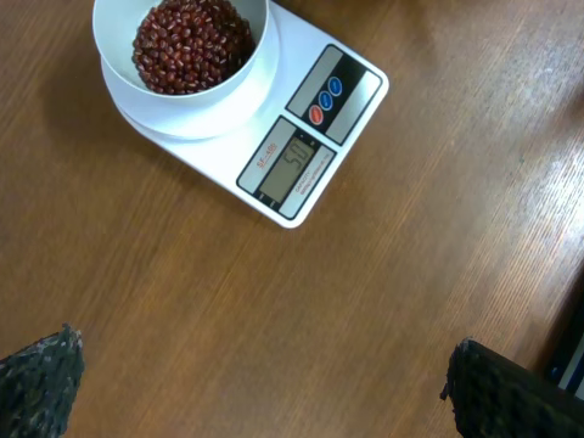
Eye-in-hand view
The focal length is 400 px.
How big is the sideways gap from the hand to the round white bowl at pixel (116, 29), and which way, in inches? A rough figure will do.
4 inches to the left, approximately.
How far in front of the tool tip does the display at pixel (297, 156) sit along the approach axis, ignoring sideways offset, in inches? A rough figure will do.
Approximately 9 inches.
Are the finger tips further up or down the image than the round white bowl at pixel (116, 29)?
The finger tips are further down in the image.
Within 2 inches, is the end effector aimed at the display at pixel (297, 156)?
Yes
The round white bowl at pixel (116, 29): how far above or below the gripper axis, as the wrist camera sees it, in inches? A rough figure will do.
You need 3 inches up.
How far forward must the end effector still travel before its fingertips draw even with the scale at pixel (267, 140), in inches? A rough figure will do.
10 inches.
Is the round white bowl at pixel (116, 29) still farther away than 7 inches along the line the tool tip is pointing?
Yes
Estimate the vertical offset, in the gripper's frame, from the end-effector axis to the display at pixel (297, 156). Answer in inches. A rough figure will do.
Shift 1 inch down.
